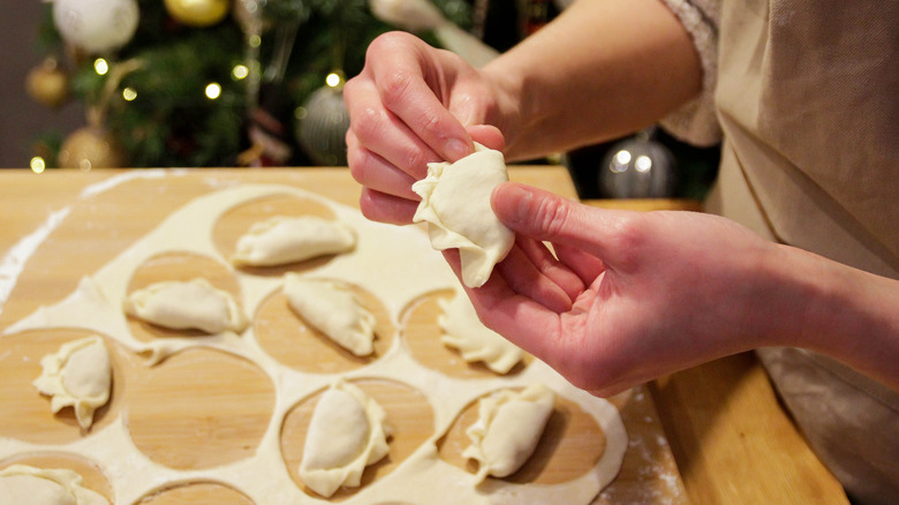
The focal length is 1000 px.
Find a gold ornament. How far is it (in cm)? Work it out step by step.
Pixel: (90, 150)
Edge pixels: (60, 150), (121, 151)
Span in pixels = √((121 − 60)² + (151 − 150)²) = 61 px
Real span ≈ 5.3 cm
Depth = focal length × real span ÷ span in pixels = 1000 × 5.3 ÷ 61 = 86.9 cm
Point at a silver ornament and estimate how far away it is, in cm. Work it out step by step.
Pixel: (324, 127)
Edge pixels: (324, 87), (325, 165)
Span in pixels = √((325 − 324)² + (165 − 87)²) = 78 px
Real span ≈ 6.4 cm
Depth = focal length × real span ÷ span in pixels = 1000 × 6.4 ÷ 78 = 82.1 cm
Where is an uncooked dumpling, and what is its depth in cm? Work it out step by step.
Pixel: (466, 211)
Edge pixels: (456, 161), (480, 286)
Span in pixels = √((480 − 456)² + (286 − 161)²) = 127 px
Real span ≈ 6.2 cm
Depth = focal length × real span ÷ span in pixels = 1000 × 6.2 ÷ 127 = 48.8 cm
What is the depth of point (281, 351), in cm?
60.0
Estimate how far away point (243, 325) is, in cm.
60.8
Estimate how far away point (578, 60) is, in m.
0.594
